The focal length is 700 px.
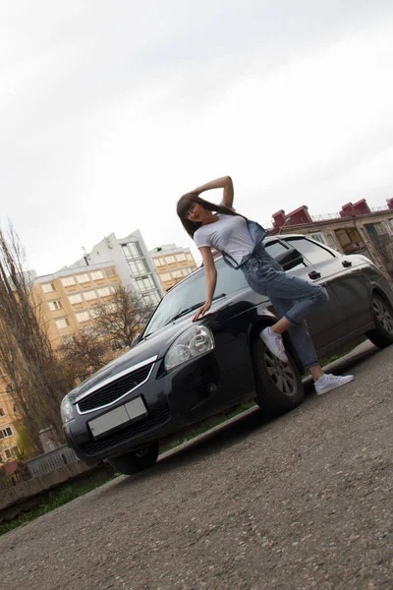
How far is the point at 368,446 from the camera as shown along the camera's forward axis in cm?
312

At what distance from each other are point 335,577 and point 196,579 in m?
0.60

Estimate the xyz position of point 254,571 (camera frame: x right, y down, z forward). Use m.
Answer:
(0.19, 0.88, 2.21)

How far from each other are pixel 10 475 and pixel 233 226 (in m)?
17.8

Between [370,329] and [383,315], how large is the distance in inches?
17.8

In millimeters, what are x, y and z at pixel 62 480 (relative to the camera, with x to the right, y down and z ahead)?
(-1371, 1894, 7117)

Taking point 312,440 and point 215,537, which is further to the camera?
point 312,440

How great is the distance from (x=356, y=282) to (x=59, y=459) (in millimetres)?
14150

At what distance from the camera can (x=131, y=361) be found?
16.7 feet

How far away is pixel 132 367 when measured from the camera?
16.4 ft

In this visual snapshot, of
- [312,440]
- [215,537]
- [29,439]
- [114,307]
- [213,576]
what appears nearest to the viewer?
[213,576]

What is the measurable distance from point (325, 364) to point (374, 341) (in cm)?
175

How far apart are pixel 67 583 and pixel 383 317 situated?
511 cm

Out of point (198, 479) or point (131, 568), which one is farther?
point (198, 479)

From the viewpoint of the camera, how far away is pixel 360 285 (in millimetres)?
6969

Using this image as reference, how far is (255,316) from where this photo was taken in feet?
17.5

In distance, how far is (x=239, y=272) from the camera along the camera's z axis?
19.5 feet

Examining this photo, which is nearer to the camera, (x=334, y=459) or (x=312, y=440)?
(x=334, y=459)

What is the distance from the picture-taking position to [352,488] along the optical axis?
2.65m

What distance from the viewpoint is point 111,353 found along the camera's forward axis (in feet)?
220

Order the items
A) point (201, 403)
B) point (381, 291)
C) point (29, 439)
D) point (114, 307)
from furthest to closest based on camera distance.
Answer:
point (114, 307) → point (29, 439) → point (381, 291) → point (201, 403)

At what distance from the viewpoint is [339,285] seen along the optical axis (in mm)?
6590

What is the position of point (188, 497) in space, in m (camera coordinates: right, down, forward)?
(-0.05, 1.09, 3.77)
